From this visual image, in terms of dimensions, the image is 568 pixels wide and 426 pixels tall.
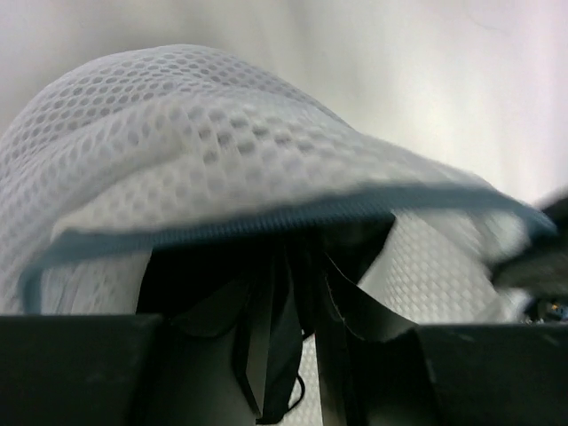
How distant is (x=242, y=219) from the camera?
72mm

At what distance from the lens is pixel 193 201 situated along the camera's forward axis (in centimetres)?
7.2

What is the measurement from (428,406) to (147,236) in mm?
63

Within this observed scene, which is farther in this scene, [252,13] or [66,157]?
[252,13]

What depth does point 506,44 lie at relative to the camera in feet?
0.925

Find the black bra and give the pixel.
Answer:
[284, 311]

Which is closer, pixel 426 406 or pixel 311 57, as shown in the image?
pixel 426 406

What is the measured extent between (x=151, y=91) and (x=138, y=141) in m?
0.020

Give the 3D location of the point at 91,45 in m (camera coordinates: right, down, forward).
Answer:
(-0.082, -0.070, 0.142)

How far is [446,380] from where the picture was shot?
30mm

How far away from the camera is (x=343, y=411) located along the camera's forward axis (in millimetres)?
65

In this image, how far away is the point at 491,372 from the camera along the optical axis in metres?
0.031

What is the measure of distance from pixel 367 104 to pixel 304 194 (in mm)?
175

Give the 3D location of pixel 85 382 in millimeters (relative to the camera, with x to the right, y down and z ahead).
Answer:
(-18, 15, 31)

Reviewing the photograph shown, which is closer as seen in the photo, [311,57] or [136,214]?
[136,214]

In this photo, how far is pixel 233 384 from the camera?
0.061 meters

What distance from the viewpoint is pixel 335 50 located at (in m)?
0.201

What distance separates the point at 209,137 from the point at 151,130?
1.5 centimetres
